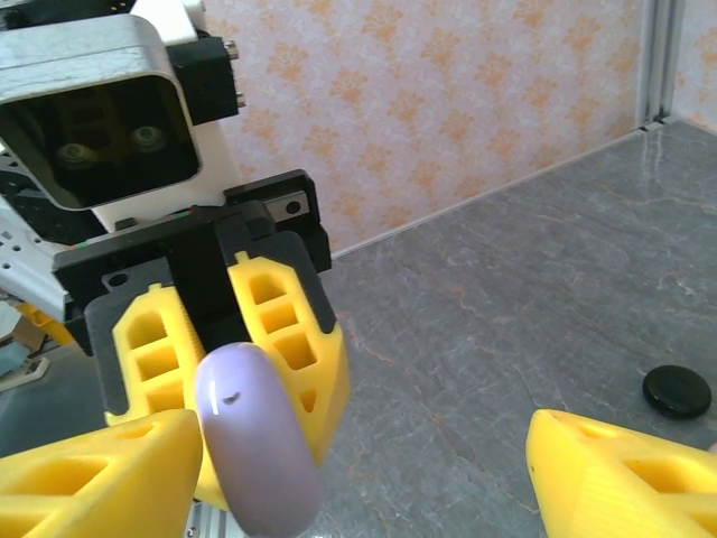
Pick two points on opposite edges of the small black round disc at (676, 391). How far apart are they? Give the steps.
Real size ≈ 4.7 cm
Edges: (665, 415), (688, 368)
Apparent size = √((688 − 665)² + (415 − 368)²) = 52 px
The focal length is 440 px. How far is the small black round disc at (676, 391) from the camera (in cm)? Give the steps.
Distance = focal length × real size / apparent size = 440 × 4.7 / 52 = 39.8 cm
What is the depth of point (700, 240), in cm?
50.2
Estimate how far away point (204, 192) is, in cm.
16.4
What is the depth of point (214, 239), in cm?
15.6
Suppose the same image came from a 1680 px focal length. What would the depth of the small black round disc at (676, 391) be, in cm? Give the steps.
Distance = focal length × real size / apparent size = 1680 × 4.7 / 52 = 151.8 cm
